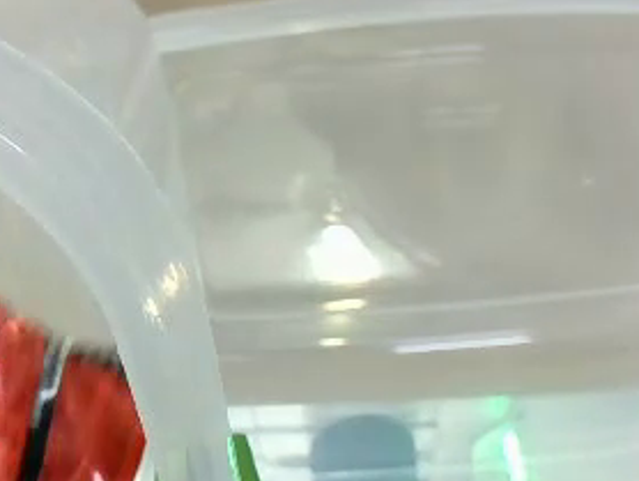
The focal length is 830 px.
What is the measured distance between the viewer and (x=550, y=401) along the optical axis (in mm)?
407

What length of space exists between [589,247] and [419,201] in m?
0.08

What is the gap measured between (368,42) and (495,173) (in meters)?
0.08

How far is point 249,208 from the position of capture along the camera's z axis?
347mm

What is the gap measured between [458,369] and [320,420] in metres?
0.07

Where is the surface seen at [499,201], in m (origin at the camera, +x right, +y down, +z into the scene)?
(0.077, -0.017, 0.352)

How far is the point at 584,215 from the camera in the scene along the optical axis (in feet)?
1.17

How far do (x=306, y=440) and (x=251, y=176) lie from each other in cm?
14.6

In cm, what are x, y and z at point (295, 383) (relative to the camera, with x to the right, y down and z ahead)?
(-1.1, 6.7, 39.3)

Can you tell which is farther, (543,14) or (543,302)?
(543,302)

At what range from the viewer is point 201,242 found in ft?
1.16

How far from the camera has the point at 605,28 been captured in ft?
1.03

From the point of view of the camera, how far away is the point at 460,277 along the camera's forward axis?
14.53 inches

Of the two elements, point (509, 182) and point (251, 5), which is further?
point (509, 182)

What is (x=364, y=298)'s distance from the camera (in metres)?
0.37

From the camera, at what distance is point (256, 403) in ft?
1.31

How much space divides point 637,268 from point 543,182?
68 millimetres

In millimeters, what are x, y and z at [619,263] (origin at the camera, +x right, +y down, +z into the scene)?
(139, 9, 369)

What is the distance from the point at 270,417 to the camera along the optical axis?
40.2 centimetres

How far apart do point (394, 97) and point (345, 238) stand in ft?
0.21

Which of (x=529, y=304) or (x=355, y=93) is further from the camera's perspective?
(x=529, y=304)
